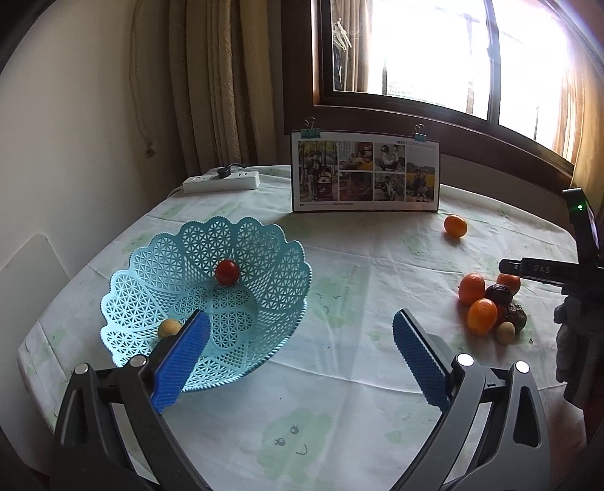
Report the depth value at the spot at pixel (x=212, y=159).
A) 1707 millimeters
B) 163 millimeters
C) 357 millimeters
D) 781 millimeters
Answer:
D) 781 millimeters
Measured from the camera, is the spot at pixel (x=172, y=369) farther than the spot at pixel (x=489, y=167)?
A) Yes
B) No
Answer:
B) No
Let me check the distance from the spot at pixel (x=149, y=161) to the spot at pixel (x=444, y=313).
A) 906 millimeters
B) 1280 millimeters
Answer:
A) 906 millimeters
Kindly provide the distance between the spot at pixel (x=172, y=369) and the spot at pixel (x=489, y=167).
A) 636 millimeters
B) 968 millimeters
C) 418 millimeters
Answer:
B) 968 millimeters
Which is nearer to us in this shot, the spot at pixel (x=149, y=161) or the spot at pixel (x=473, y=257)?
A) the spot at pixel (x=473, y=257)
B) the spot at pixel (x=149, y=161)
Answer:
A) the spot at pixel (x=473, y=257)
